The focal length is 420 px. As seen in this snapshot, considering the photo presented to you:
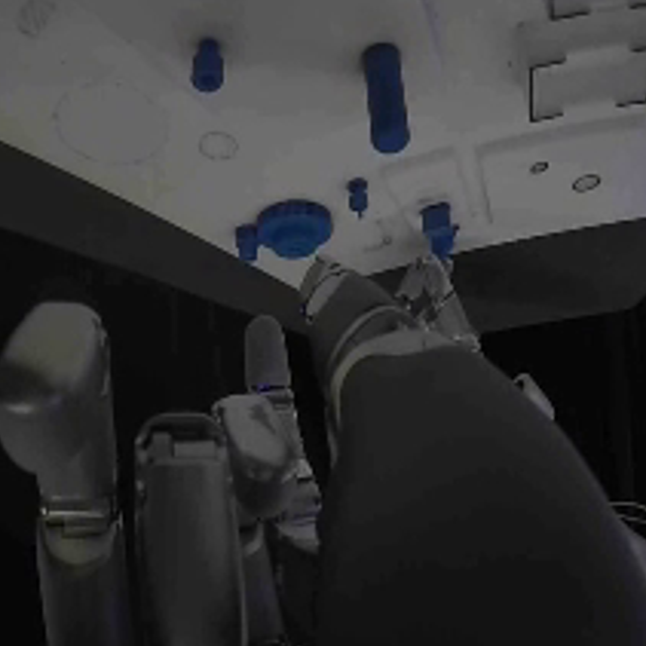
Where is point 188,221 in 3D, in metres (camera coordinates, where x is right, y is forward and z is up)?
(-0.099, 0.292, 0.061)

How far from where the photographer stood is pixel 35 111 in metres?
0.169

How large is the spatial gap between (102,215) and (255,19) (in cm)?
18.4

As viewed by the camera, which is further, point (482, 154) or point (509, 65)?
point (482, 154)

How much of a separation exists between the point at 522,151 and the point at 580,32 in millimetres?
99

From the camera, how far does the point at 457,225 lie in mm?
328

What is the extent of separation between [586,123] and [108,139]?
10.72 inches

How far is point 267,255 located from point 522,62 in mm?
250

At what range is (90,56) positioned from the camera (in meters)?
0.153

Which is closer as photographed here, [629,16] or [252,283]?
[629,16]

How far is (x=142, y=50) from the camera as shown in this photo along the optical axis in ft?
0.470

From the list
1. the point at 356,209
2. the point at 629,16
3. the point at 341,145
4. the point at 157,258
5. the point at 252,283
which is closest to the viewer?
the point at 629,16

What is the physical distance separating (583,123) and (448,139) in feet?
0.277

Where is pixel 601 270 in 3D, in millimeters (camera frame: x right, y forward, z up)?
(348, 442, 64)

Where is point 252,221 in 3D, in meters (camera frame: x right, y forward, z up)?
(-0.053, 0.304, 0.061)

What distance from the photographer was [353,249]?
0.369 metres

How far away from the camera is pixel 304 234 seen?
0.302 metres

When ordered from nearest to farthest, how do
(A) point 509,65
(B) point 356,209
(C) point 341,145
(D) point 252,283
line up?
(A) point 509,65, (C) point 341,145, (B) point 356,209, (D) point 252,283

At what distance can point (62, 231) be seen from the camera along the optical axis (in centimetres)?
27.6

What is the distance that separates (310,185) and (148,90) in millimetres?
120

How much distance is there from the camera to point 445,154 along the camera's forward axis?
0.805 ft

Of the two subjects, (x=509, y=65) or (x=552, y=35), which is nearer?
(x=552, y=35)

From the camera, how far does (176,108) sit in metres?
0.191
